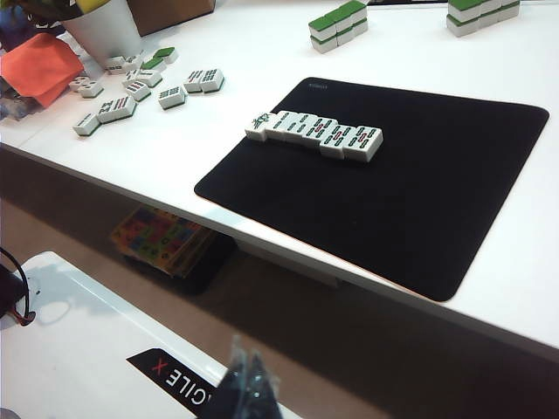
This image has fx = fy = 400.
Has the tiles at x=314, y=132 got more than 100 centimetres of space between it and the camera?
No.

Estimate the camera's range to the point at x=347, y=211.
44.9 centimetres.

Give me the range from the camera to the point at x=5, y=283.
48.6 centimetres.

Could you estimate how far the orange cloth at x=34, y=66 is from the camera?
87.9 centimetres.

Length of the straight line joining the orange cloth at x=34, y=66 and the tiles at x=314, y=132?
72.0 centimetres.

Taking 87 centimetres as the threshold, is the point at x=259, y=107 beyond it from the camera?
No.

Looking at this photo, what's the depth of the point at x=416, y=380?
106.7 centimetres.

